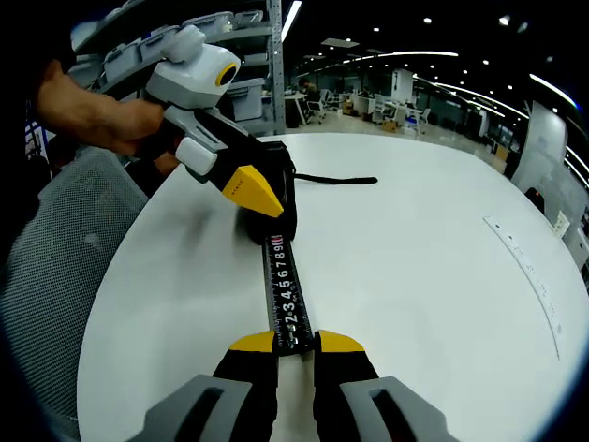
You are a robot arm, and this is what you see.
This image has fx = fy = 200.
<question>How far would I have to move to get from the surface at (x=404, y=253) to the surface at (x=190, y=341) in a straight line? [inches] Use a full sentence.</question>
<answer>The actual distance between the surface at (x=404, y=253) and the surface at (x=190, y=341) is close to 8.3 inches.</answer>
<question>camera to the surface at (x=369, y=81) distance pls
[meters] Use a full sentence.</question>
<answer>The surface at (x=369, y=81) has a depth from the camera of 4.310 meters.</answer>
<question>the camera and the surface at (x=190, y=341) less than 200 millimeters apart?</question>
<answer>Yep</answer>
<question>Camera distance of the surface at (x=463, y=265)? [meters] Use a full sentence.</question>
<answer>The surface at (x=463, y=265) appears at a camera distance of 0.159 meters.</answer>
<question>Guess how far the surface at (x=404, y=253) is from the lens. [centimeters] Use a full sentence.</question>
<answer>The z-distance from the camera to the surface at (x=404, y=253) is 17.9 centimeters.</answer>
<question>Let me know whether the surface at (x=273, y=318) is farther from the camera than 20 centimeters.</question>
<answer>Nope</answer>
